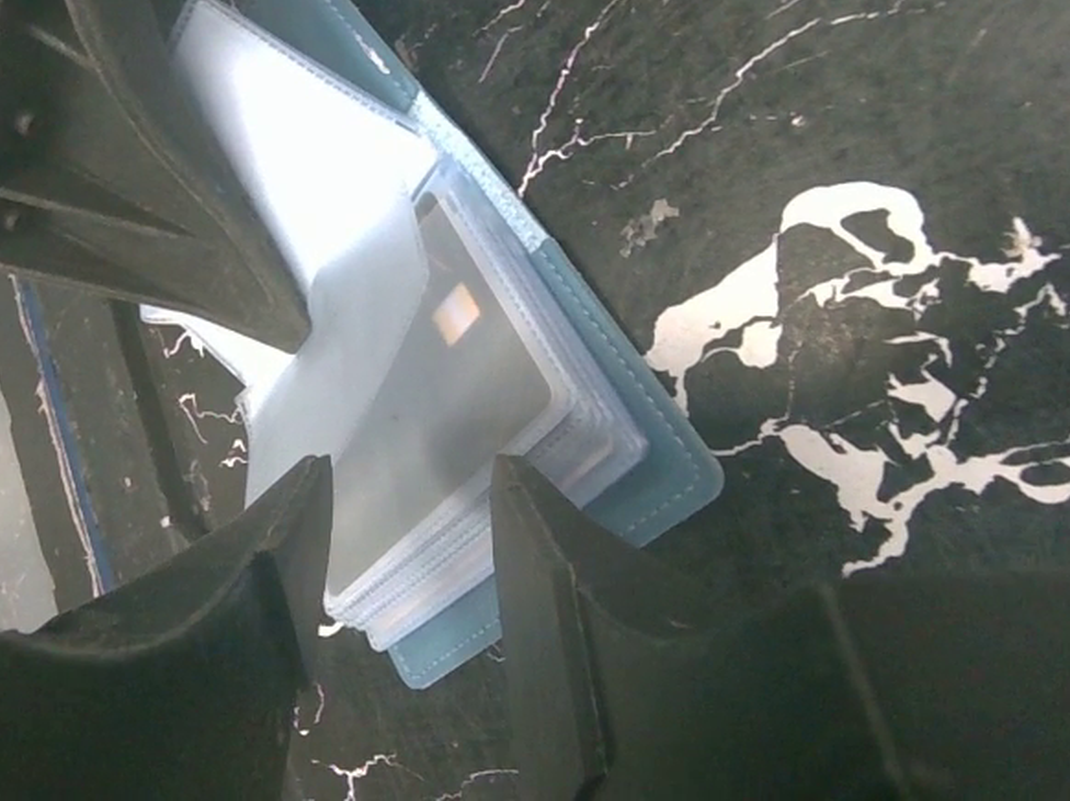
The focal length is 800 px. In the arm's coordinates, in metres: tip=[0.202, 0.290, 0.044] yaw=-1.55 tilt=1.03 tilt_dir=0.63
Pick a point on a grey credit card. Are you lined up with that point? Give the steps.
Grey credit card: at (449, 379)
Going straight down, the gripper lands at: (471, 455)
Error right in the image ≈ -0.007 m
Error up in the image ≈ 0.015 m
Image right, in the arm's axes = (cos(yaw), sin(yaw)) = (cos(-1.55), sin(-1.55)) = (0.021, -1.000)
Image up, in the arm's axes = (-sin(yaw), cos(yaw)) = (1.000, 0.021)
Move = error right × image right + error up × image up = -0.007 × (0.021, -1.000) + 0.015 × (1.000, 0.021) = (0.015, 0.007) m
Goal = tip + move = (0.202, 0.290) + (0.015, 0.007) = (0.217, 0.297) m
Length of the move = √(0.015² + 0.007²) = 0.017 m
Lined up (within 0.02 m)? 0.017 < 0.02, so yes
